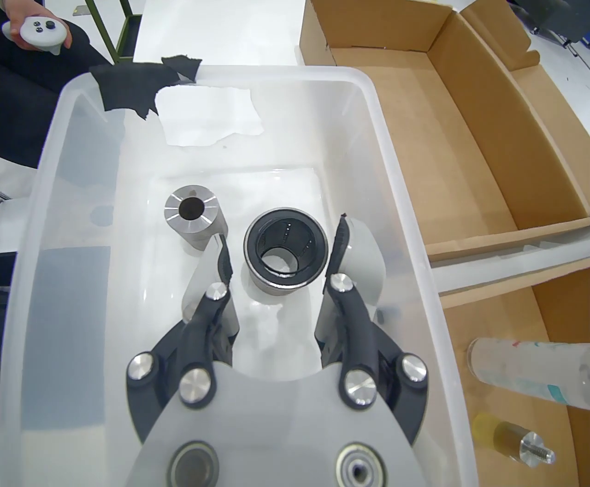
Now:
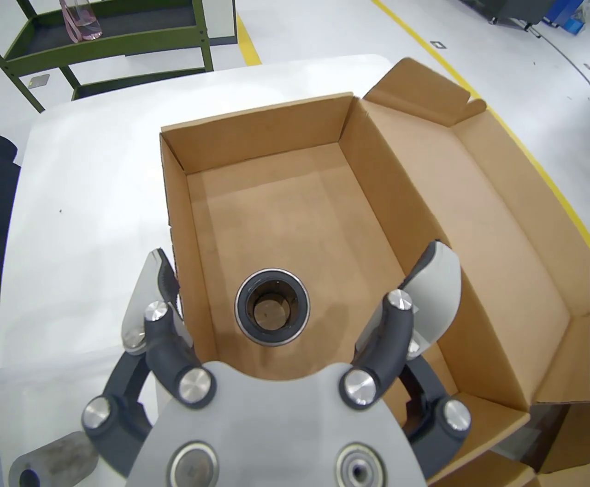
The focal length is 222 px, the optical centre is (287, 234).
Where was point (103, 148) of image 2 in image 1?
[222, 18]
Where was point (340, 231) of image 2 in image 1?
[430, 113]
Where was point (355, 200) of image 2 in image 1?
[440, 96]
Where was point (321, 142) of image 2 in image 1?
[414, 49]
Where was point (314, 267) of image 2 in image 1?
[410, 131]
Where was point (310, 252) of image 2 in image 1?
[407, 121]
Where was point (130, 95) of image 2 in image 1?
out of view
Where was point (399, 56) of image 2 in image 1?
hidden
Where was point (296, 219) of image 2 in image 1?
[394, 96]
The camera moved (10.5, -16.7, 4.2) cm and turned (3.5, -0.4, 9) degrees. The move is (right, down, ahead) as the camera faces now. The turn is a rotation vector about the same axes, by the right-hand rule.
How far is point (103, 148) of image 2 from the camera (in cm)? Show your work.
Match in image 1: (222, 18)
Lens distortion: too large to triangulate
Depth: about 28.3 cm
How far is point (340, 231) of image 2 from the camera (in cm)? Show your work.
Match in image 1: (430, 113)
Lens distortion: too large to triangulate
Depth: about 24.3 cm
